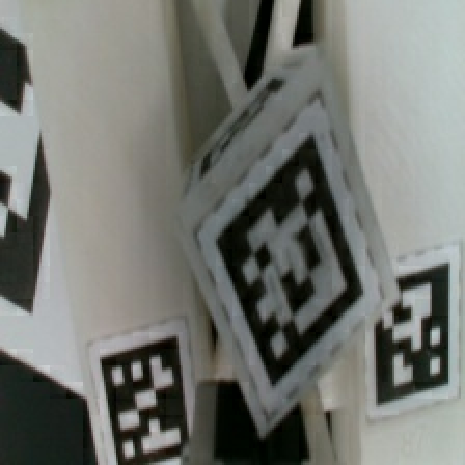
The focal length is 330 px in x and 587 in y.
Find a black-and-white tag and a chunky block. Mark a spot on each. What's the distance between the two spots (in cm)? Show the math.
Black-and-white tag: at (412, 351), depth ≈ 8.7 cm
Chunky block: at (281, 235), depth ≈ 5.9 cm
Gap in the image plane ≈ 4.3 cm
Depth gap = 8.7 − 5.9 = 2.8 cm
Total distance = √(gap in the image plane² + depth gap²) = √(4.3² + 2.8²) = 5.1 cm
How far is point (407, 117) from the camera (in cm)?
7.9
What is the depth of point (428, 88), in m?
0.078
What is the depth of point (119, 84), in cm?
7.6
